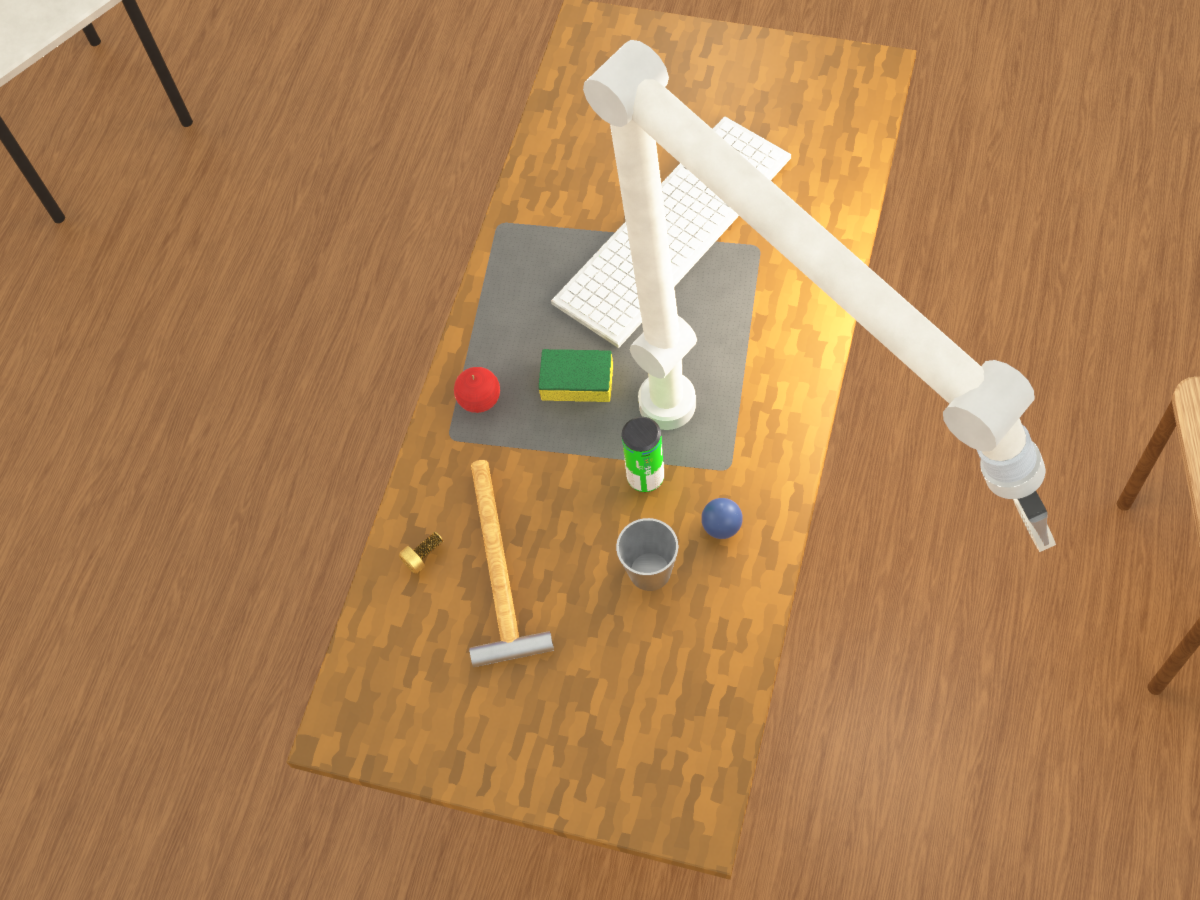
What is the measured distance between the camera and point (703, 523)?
2081 millimetres

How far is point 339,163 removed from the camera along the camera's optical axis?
355.9cm

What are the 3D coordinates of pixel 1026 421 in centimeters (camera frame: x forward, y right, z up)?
(312.2, 87.6, 5.9)

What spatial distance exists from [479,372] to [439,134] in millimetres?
1539

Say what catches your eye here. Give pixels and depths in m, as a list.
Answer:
- can [643,454]: 2.040 m
- bolt [419,552]: 2.101 m

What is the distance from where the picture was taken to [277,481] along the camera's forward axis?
318.3cm

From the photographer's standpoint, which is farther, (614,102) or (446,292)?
(446,292)

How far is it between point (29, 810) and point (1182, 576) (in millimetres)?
2258

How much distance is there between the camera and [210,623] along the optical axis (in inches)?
119.92

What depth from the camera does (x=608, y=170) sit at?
7.916 ft

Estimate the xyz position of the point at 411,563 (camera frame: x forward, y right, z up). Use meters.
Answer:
(2.086, -0.259, -0.156)

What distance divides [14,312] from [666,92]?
7.555ft

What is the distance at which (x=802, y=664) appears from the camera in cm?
291.8

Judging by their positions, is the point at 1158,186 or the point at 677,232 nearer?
the point at 677,232

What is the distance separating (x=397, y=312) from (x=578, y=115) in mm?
1008

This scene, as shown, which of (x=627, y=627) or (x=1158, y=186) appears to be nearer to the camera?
(x=627, y=627)

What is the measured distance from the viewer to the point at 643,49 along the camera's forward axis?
1599mm

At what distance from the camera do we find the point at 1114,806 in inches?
108.41
